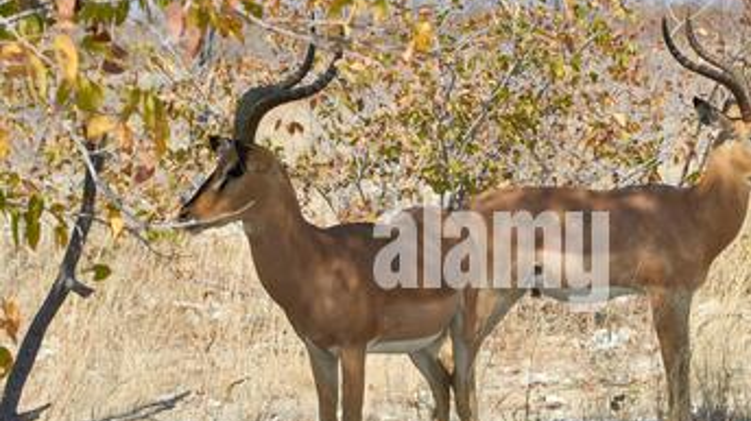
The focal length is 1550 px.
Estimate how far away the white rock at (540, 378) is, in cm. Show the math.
Endpoints: (522, 378), (558, 378)
Physical size ~ 21.2 cm
Size in pixels = 558 - 522 = 36 px
Depth = focal length * physical size / size in pixels = 1550 * 21.2 / 36 = 912.8 cm
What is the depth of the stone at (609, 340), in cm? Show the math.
Endpoints: (588, 340), (631, 337)
Physical size ~ 27.2 cm
Size in pixels = sqrt((631 - 588)**2 + (340 - 337)**2) = 43 px
Depth = focal length * physical size / size in pixels = 1550 * 27.2 / 43 = 980.5 cm
